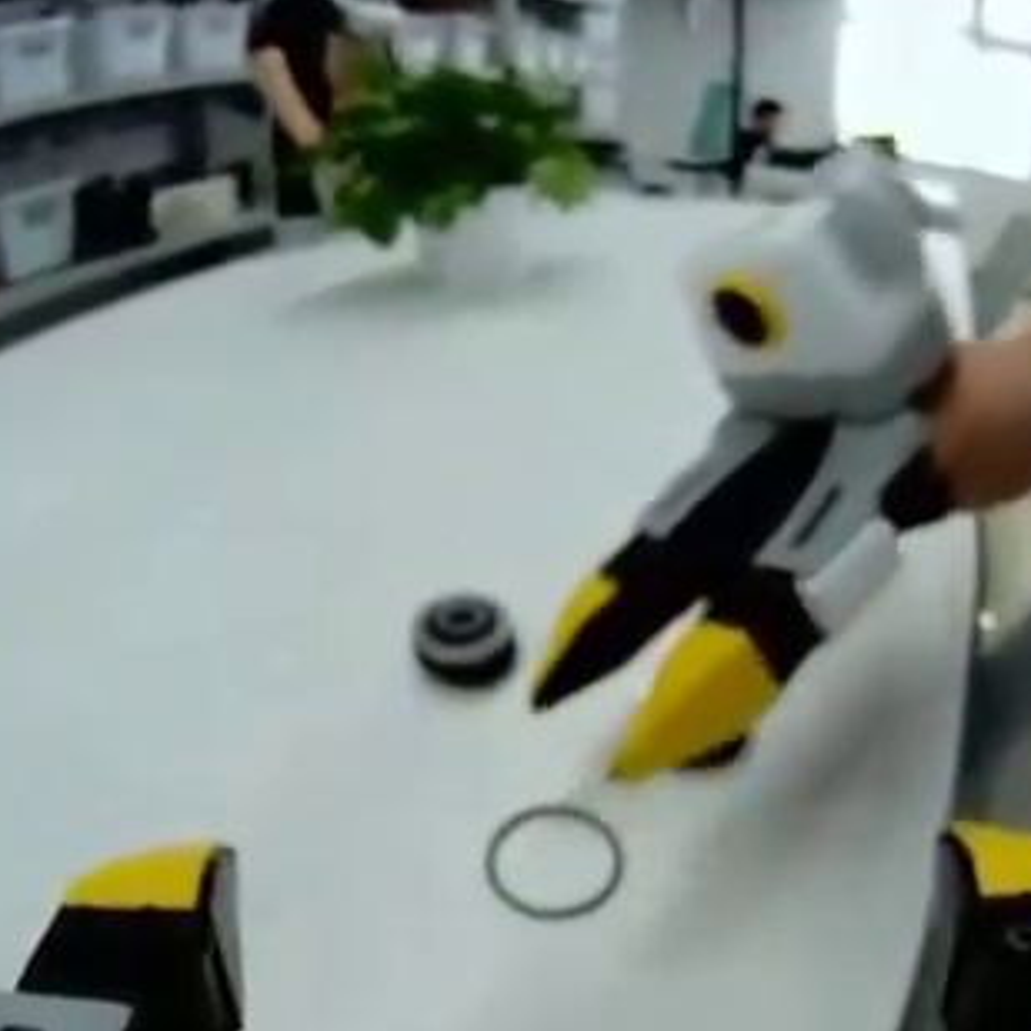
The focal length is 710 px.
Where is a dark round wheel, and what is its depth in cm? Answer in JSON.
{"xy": [462, 632], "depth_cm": 27.9}
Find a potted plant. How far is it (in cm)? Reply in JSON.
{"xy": [432, 151], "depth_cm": 70.4}
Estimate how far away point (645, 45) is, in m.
4.43
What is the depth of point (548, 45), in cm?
326.2
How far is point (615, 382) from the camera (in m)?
0.56
